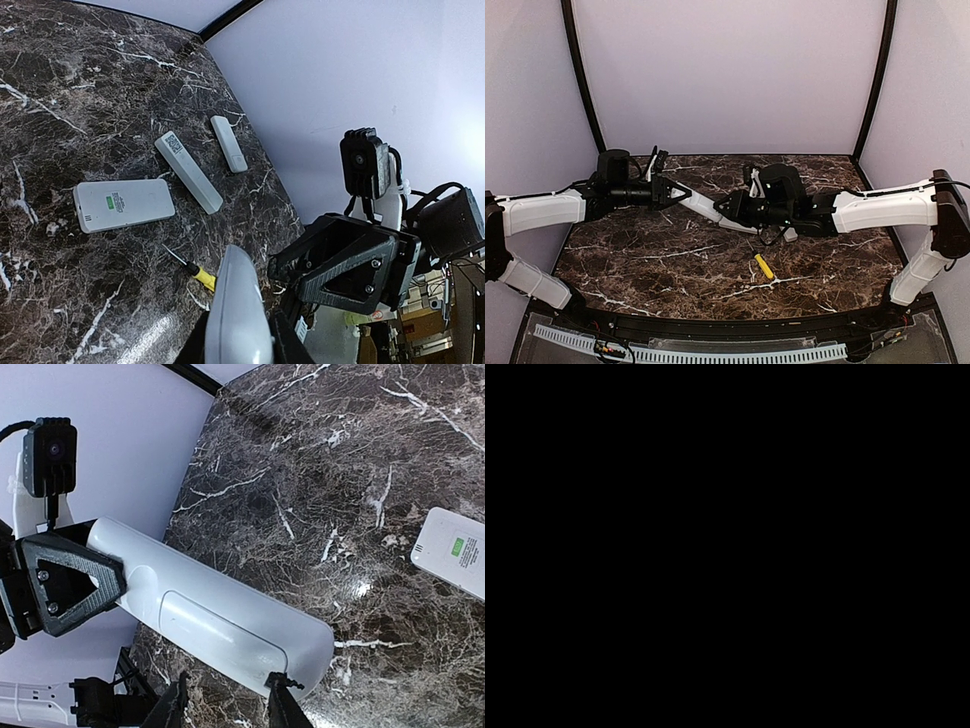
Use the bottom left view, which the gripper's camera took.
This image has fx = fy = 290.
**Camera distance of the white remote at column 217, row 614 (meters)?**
0.115

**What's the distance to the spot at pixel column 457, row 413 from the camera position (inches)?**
8.7

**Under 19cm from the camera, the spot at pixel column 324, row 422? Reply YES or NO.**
NO

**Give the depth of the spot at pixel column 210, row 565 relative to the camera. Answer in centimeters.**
46.1

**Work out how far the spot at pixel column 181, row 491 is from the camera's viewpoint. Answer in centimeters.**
62.9

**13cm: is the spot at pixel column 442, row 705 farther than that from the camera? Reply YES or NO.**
YES

